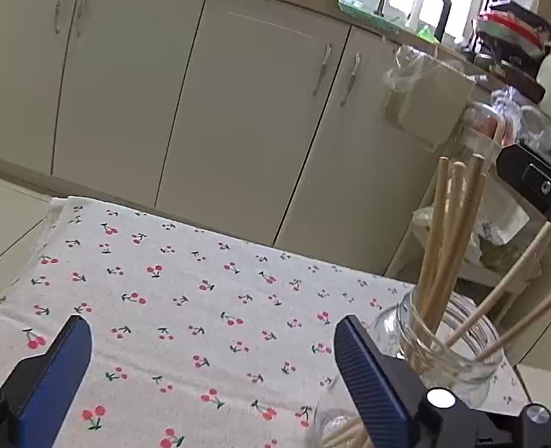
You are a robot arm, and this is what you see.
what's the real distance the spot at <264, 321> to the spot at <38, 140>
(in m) approximately 1.055 m
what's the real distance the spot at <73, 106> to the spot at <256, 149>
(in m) approximately 0.551 m
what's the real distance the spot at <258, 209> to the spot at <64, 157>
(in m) approximately 0.623 m
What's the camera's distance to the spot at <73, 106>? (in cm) approximately 94.5 cm
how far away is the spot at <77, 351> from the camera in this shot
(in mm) approximately 92 mm
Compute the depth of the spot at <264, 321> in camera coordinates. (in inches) approximately 12.3 in
